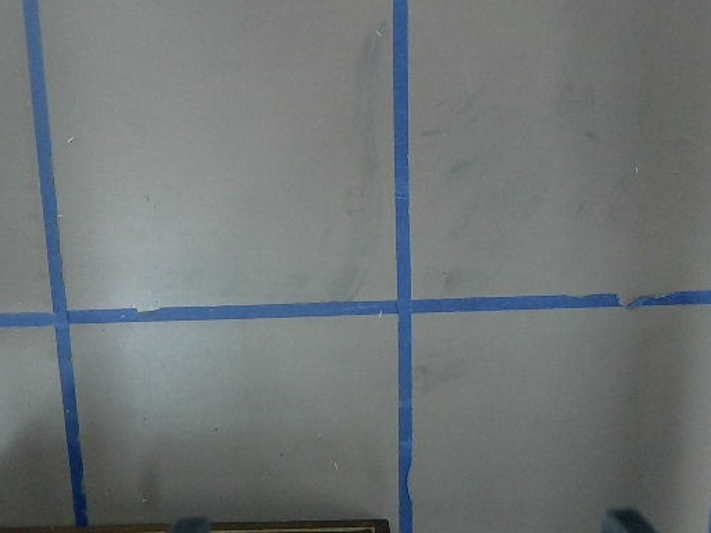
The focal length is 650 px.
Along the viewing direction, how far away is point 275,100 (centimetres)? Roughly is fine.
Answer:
44
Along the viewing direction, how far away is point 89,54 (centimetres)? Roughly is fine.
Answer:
43
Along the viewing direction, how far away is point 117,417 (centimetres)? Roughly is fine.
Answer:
46
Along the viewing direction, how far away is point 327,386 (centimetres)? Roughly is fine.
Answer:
46
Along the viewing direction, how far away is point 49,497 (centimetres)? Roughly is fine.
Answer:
47
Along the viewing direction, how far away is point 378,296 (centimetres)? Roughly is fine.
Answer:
46
